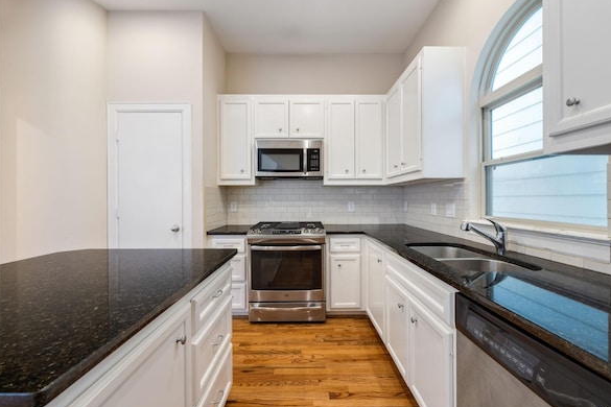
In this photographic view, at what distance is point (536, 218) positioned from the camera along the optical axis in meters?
1.63

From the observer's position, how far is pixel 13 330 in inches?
26.4

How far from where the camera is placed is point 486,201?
2.07 metres

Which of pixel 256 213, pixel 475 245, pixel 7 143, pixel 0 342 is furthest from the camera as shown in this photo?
pixel 256 213

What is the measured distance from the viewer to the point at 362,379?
1.94 meters

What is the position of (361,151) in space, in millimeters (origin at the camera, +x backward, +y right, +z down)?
(-3255, 650, -593)

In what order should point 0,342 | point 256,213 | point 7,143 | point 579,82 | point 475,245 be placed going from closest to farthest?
point 0,342 → point 579,82 → point 475,245 → point 7,143 → point 256,213

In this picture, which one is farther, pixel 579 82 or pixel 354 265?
pixel 354 265

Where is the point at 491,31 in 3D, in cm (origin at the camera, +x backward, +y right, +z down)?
(-188, 123, -113)

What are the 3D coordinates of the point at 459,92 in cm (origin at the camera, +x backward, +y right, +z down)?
(-218, 118, -86)

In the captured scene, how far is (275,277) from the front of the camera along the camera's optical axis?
2839 millimetres

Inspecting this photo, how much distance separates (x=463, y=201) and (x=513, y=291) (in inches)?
52.7

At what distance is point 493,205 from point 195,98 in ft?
9.07

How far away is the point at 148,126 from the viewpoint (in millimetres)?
2810

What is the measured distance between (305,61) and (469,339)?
3468 mm

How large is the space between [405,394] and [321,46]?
3.52 meters

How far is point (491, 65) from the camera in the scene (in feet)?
6.57

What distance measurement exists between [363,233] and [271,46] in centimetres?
245

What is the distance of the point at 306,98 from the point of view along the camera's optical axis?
3228 mm

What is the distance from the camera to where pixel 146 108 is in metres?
2.80

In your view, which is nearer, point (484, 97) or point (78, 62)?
point (484, 97)

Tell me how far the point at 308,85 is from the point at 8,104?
286 cm

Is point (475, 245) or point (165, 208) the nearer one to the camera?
point (475, 245)
